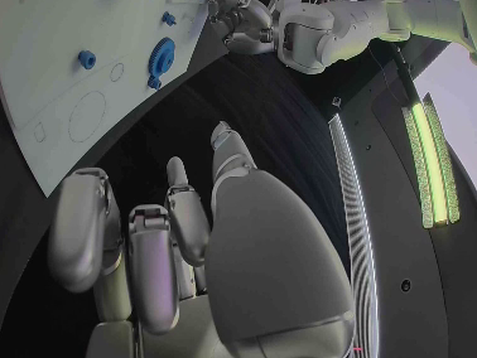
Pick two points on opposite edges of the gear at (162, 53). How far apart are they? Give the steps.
Physical size ≈ 5.1 cm
Edge pixels: (159, 74), (165, 38)
Size in pixels = sqrt((165 - 159)^2 + (74 - 38)^2) = 36 px
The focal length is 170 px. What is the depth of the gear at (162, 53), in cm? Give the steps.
Depth = focal length * physical size / size in pixels = 170 * 5.1 / 36 = 24.1 cm
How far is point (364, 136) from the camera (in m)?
1.708
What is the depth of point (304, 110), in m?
2.005
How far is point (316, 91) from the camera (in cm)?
245.0
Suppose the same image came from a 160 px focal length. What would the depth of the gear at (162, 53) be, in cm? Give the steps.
Depth = focal length * physical size / size in pixels = 160 * 5.1 / 36 = 22.7 cm
